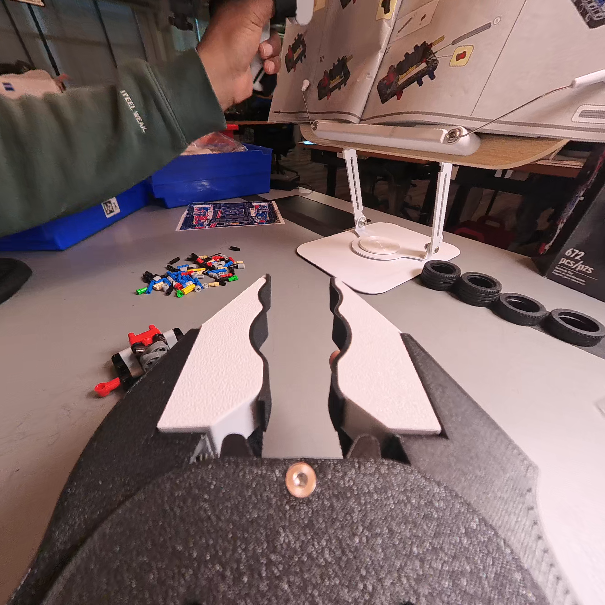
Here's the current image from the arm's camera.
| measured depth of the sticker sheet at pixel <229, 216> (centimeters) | 53 |
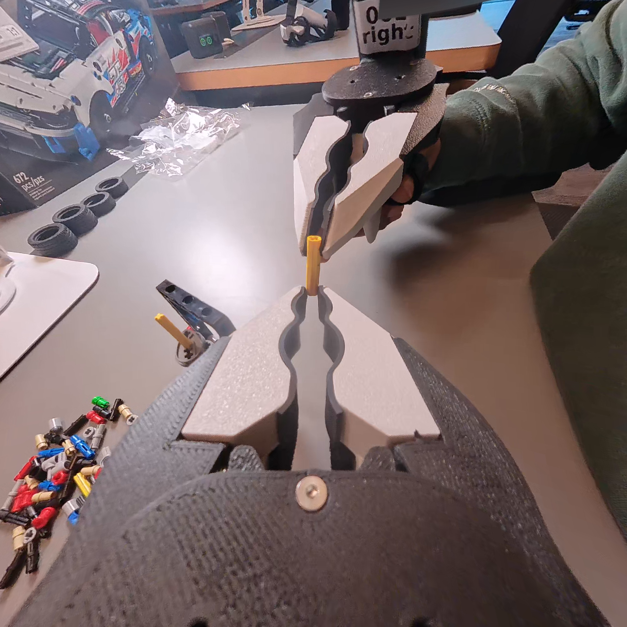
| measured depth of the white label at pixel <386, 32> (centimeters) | 17 |
